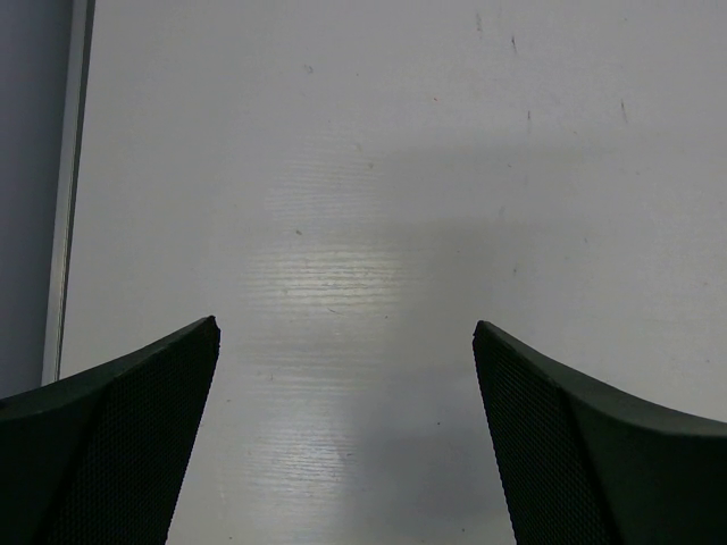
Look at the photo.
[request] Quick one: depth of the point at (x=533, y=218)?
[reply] 28.5 centimetres
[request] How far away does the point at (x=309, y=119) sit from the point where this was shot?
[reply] 29.9 centimetres
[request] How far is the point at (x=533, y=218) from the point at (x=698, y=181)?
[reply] 11.2 centimetres
